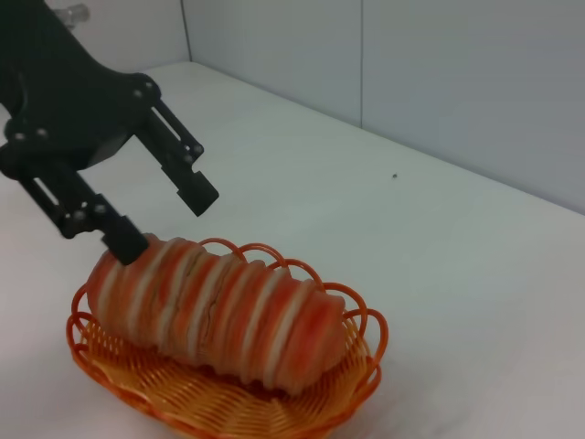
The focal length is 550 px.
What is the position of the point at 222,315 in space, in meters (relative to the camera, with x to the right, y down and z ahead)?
(-0.037, 0.046, 0.266)

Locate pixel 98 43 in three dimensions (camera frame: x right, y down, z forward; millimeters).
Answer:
(-303, -268, 844)

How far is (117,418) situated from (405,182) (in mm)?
318

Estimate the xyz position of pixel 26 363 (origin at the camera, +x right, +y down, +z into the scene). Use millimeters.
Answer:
(-165, 87, 339)

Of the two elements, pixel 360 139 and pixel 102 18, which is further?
pixel 102 18

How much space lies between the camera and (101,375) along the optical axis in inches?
10.88

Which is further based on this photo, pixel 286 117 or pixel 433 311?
pixel 286 117

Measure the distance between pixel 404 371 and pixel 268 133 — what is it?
1.266ft

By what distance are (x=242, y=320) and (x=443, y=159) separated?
34.6 centimetres

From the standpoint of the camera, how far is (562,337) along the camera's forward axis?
0.325 metres

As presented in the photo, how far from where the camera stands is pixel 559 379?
0.984 ft

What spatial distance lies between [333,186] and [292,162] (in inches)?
2.76

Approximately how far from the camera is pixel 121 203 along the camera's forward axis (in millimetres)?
511

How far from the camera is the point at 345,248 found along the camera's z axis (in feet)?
1.379

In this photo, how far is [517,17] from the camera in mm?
430

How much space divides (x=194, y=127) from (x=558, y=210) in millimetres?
414

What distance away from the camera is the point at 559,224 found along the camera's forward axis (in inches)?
16.87

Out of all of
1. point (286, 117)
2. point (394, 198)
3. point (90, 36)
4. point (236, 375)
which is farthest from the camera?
point (90, 36)

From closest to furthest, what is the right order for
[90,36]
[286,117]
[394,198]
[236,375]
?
[236,375]
[394,198]
[286,117]
[90,36]

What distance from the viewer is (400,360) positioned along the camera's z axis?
31.8 centimetres

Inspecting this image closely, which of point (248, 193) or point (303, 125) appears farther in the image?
point (303, 125)

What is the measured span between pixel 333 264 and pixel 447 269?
0.264 feet

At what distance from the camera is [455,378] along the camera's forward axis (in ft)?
1.000
